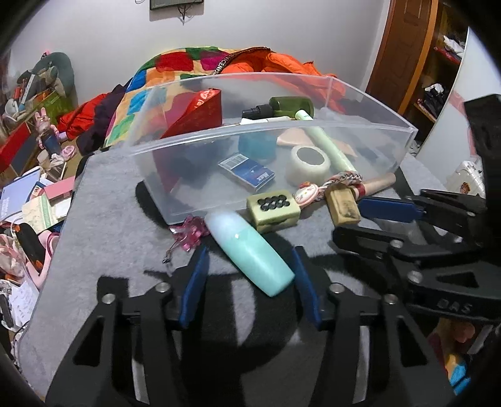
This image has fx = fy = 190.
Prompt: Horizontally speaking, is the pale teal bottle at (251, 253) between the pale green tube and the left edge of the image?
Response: yes

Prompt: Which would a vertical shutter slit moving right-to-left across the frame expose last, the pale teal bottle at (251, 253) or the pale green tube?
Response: the pale teal bottle

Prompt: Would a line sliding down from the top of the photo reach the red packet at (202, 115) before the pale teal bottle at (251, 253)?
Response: yes

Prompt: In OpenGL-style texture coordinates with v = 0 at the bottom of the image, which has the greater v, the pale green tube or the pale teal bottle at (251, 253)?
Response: the pale green tube

